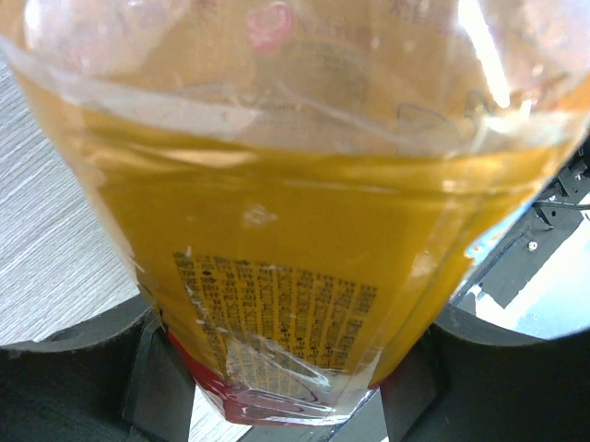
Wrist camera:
Let me know the depth of point (33, 146).
Answer: 25.2 centimetres
What depth would a depth sensor at the camera report for point (544, 201)?
Answer: 37.8 centimetres
Farther one, point (32, 149) or point (312, 329)?
Answer: point (32, 149)
distance from camera to point (1, 131)?
Answer: 24.7 centimetres
Give the depth of point (76, 314) relative to the camera.
Answer: 26.4 centimetres
the camera and point (61, 241) less than 40 centimetres apart? Yes or no?
Answer: yes
Compute the norm of the vector from point (544, 201) to point (61, 241).
Answer: 45.0 centimetres
Calculate the distance from point (1, 131) to point (312, 329).
Answer: 28.5 centimetres
